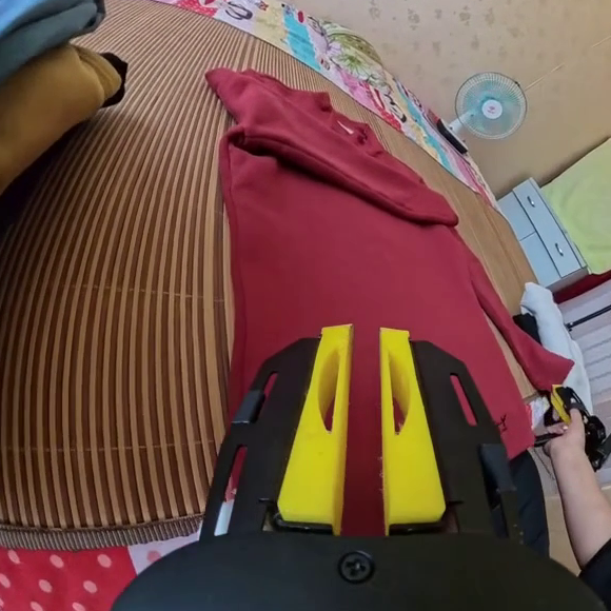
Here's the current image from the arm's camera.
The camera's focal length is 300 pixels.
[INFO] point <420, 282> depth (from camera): 450 millimetres
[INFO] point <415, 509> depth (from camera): 54 millimetres
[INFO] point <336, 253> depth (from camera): 360 millimetres
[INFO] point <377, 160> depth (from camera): 567 millimetres
